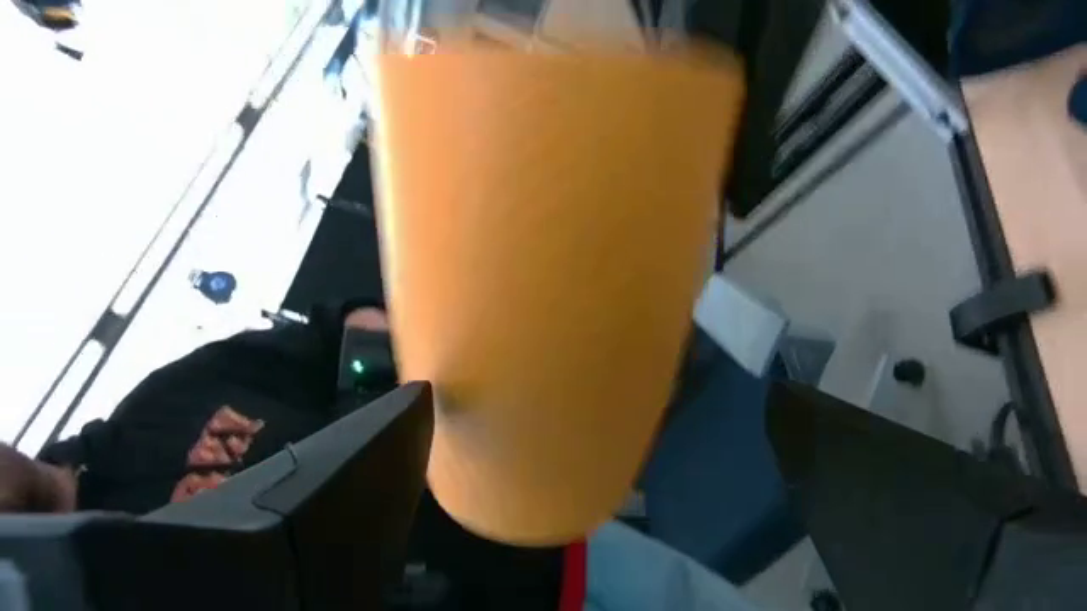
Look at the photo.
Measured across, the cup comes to 6.4 cm.
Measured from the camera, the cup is 9.6 cm away.
